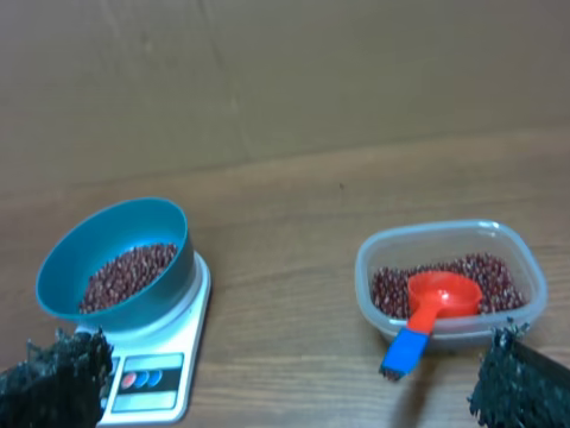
how far apart the spot at 183,383 and the spot at 327,88
Use cm. Answer in a sentence.
Answer: A straight line from the spot at 183,383 to the spot at 327,88 would be 44.6 centimetres long.
how far apart the spot at 557,252 and the spot at 37,233
Use cm. Answer in a sentence.
Answer: A straight line from the spot at 557,252 to the spot at 37,233 would be 76.4 centimetres long.
how far apart the spot at 550,390 and the spot at 251,346
Use cm. Answer in a sentence.
Answer: A straight line from the spot at 550,390 to the spot at 251,346 would be 37.3 centimetres long.
Estimate how far from the lens the spot at 8,171 is. Use cm. Answer in a sentence.
Answer: The distance from the camera to the spot at 8,171 is 75.0 centimetres.
How far into the scene is the spot at 183,383, counting from the camera, in cm? Answer in a sentence.
Answer: Along the camera's viewing axis, the spot at 183,383 is 38.2 centimetres out.
At what distance from the camera does the spot at 557,252 appear, in cm? Answer in a sentence.
Answer: Seen from the camera, the spot at 557,252 lies at a depth of 41.6 centimetres.
